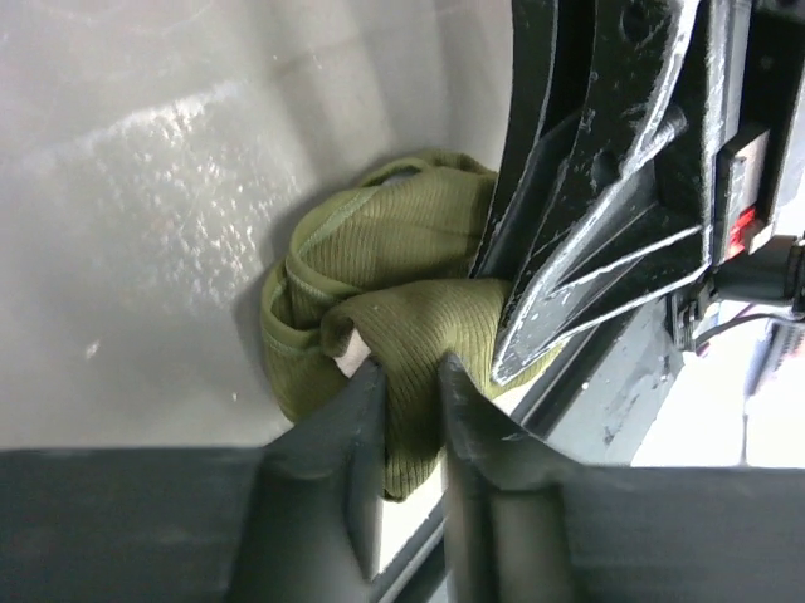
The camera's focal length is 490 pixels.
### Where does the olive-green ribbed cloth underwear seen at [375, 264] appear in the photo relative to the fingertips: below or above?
Above.

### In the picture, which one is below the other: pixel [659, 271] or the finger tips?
The finger tips.

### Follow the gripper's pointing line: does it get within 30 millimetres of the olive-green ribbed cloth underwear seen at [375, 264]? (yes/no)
Yes.

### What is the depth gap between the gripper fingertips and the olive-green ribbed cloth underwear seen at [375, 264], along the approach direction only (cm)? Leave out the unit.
2.7

